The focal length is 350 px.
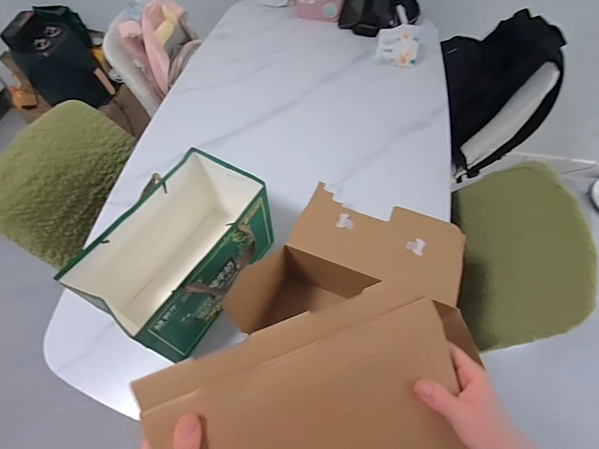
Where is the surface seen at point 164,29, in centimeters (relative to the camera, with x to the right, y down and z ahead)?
(-40.4, -58.6, 104.6)

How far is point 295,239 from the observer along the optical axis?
1.987ft

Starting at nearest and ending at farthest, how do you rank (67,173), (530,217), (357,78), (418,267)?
(418,267) → (530,217) → (67,173) → (357,78)

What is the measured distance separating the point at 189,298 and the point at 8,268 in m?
2.023

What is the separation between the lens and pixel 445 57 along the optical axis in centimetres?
109.7

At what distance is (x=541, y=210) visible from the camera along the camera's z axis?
0.721 meters

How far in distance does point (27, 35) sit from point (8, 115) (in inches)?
36.71

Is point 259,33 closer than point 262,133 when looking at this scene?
No

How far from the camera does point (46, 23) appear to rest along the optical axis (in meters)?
1.486

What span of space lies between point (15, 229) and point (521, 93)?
1297 mm

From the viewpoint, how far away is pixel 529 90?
3.104 ft

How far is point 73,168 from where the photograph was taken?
90.1 centimetres

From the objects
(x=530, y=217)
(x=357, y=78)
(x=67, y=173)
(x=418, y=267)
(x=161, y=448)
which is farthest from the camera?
(x=357, y=78)

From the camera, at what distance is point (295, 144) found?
97.6 centimetres

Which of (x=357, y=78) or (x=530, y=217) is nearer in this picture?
(x=530, y=217)

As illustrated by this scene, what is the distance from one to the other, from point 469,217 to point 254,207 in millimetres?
575

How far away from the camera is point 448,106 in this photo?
96.6 centimetres

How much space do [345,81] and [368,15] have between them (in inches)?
10.90

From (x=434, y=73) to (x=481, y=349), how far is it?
30.77 inches

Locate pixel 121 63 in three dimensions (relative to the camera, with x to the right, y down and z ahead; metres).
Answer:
(-0.521, -0.470, 1.020)

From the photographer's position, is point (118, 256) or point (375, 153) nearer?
point (118, 256)

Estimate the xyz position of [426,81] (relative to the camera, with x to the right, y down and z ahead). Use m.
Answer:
(0.370, -0.417, 1.014)

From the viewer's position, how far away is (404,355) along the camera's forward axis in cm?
32.6
